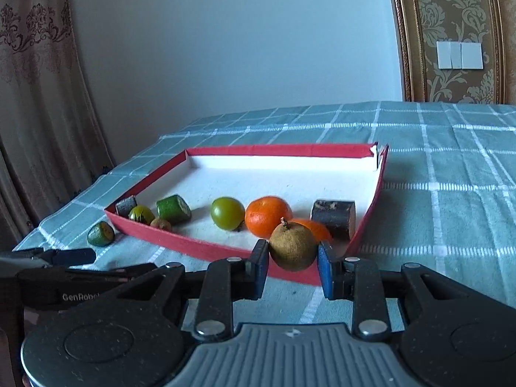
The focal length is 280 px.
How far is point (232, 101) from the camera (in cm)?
93.3
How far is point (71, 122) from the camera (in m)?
0.87
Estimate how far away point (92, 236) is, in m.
0.28
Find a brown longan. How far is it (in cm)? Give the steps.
Position in the image: (293, 246)
Endpoints: (282, 268), (303, 226)
Size in the image = √((303 - 282)² + (268 - 226)²) = 47 px
Physical size ≈ 2.4 cm
Depth = focal length · physical size / size in the image = 280 · 2.4 / 47 = 14.3 cm
